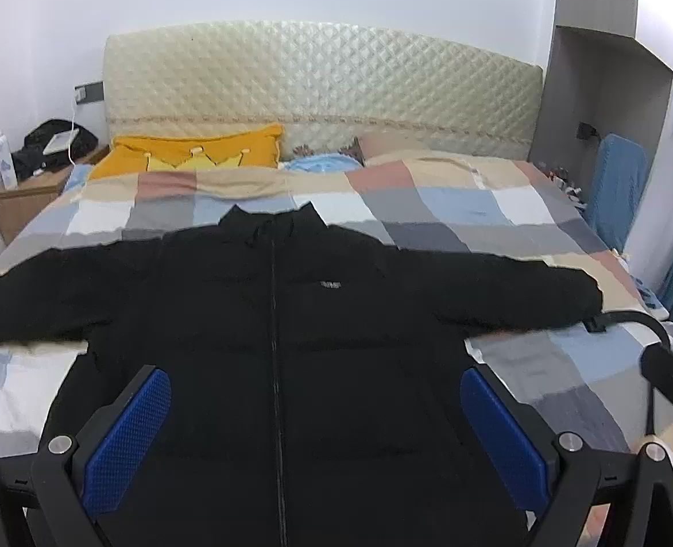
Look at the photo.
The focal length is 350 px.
I want the depth gap: how far behind point x=444, y=436 is point x=290, y=103? Answer in cm. Tell me briefly.
Roughly 75.0 centimetres farther from the camera.

the depth at the bed at x=523, y=208? Answer in cm. Tell me briefly.
Depth: 99.6 centimetres.

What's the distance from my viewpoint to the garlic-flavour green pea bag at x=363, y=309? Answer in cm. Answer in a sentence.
No garlic-flavour green pea bag in view, so I can't say.

I need to know which is nearer the camera, point x=176, y=459 or point x=153, y=108. Answer in a sentence.
Point x=176, y=459 sits closer.

